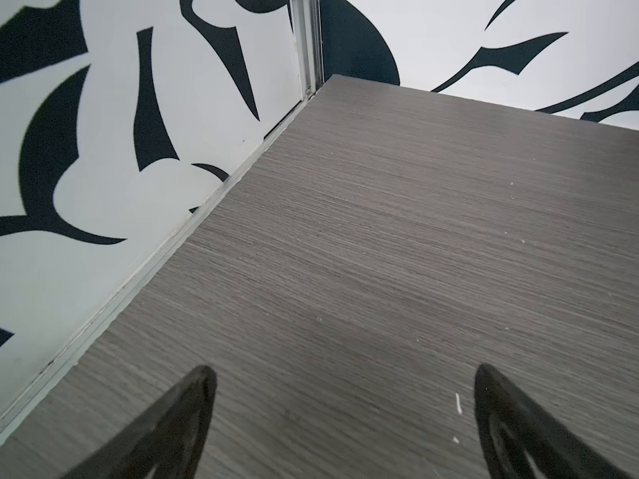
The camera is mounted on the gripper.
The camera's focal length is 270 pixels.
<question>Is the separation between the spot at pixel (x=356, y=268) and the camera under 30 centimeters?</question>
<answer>Yes</answer>
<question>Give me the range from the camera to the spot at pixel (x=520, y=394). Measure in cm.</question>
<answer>6.9 centimeters</answer>
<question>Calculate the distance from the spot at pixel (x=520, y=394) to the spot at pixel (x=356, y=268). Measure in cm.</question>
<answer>15.7 centimeters</answer>
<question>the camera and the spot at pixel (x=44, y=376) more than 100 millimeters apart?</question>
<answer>Yes</answer>
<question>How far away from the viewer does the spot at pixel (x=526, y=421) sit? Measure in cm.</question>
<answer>6.3 centimeters</answer>
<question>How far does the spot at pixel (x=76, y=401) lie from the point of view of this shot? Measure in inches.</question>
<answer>7.3 inches</answer>
